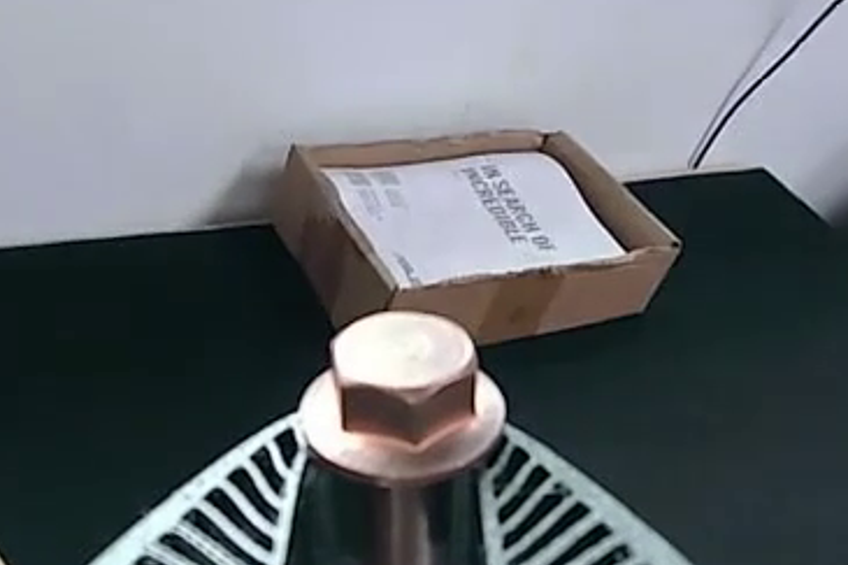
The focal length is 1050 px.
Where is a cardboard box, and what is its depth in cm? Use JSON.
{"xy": [535, 301], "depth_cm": 51.9}
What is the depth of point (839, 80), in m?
0.808
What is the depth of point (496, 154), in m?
0.591
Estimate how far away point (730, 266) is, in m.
0.699
